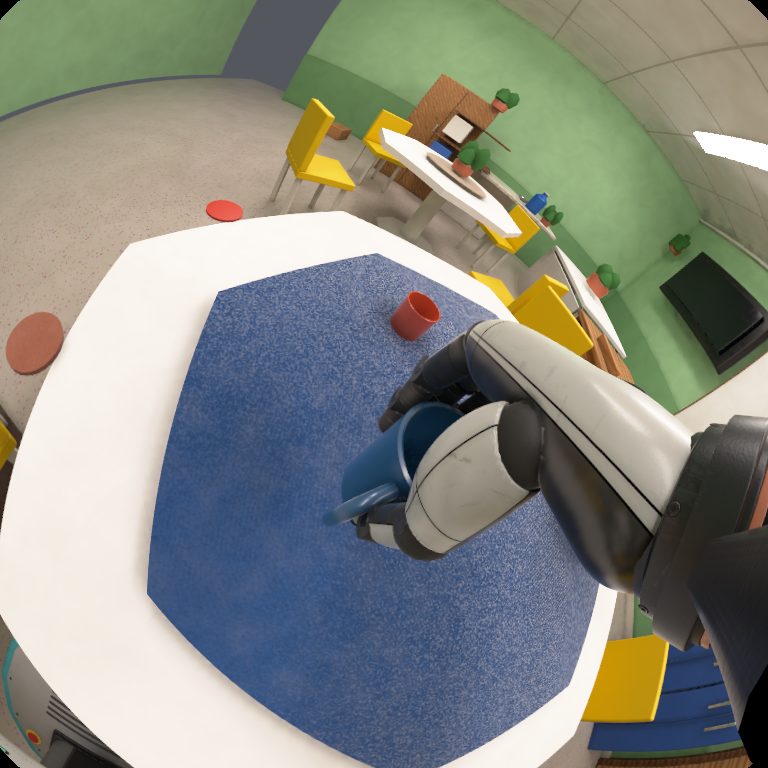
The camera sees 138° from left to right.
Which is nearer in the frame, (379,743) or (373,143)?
(379,743)

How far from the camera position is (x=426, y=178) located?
65.47 inches

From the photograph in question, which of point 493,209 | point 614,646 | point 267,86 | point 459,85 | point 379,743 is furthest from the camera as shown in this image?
point 267,86

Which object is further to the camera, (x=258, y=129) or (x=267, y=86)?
(x=267, y=86)

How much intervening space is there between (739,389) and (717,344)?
0.546m

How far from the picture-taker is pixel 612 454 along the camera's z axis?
0.065 m

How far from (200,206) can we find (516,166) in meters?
4.353

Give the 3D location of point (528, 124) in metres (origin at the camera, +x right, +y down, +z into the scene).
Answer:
(2.075, -3.726, 3.176)

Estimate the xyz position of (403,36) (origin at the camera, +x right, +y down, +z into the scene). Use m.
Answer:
(0.282, -5.025, 2.621)

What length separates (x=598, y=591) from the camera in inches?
24.04

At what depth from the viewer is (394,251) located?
2.798 ft

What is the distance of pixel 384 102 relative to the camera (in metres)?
3.492

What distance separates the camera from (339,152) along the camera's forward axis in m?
3.186

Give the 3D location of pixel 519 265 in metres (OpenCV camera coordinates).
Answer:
(2.125, -1.859, 4.462)

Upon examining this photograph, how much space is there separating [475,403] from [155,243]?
59.7 cm

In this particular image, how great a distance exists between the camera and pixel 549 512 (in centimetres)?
59.6

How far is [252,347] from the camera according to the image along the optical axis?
424 millimetres

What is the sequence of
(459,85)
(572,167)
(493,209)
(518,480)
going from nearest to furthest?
(518,480)
(493,209)
(459,85)
(572,167)

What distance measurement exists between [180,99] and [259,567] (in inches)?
187.55

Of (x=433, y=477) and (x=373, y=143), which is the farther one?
(x=373, y=143)

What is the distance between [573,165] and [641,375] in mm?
3181

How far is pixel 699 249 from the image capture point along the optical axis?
2864mm

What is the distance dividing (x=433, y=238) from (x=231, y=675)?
3.417 m
